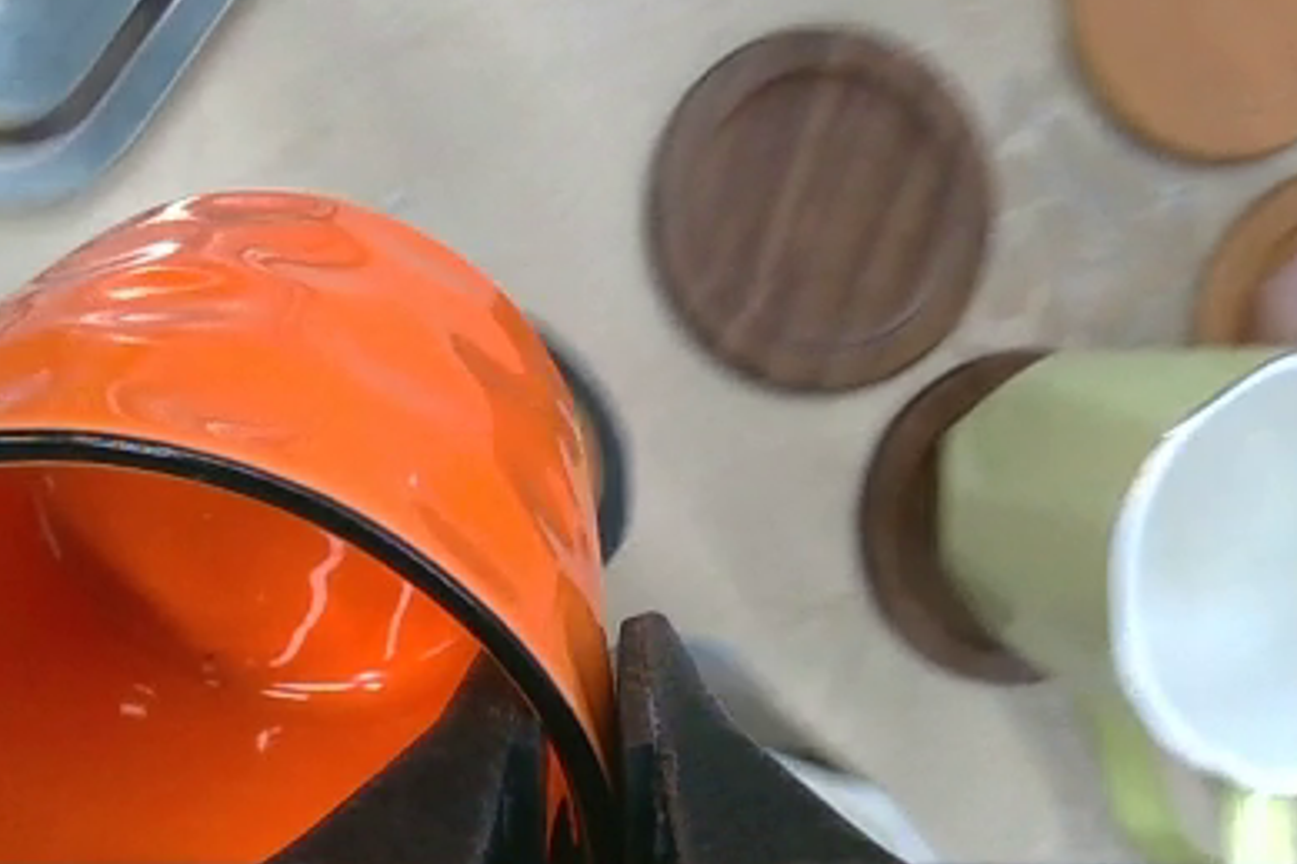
To fit around the brown coaster at x=821, y=195, the fingers should spread 3.4 inches.
The segment joining the brown coaster at x=821, y=195 and the translucent red-orange mug at x=185, y=538 has a length of 8.1 inches.
Out of the brown coaster at x=821, y=195 and the translucent red-orange mug, the one further from the camera is the brown coaster.
